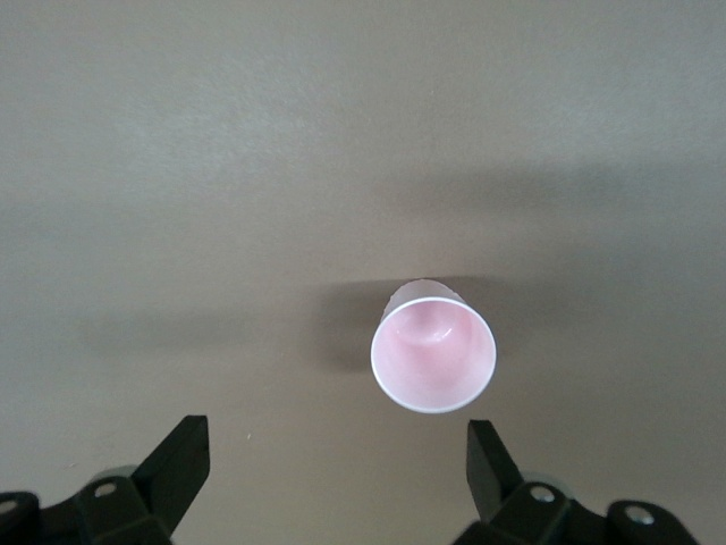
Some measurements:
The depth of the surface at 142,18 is 0.302 metres.
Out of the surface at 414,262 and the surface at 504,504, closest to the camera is the surface at 504,504.
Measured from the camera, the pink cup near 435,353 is 0.343 metres away.
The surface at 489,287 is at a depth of 0.346 metres.
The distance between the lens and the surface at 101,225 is 0.340 metres.
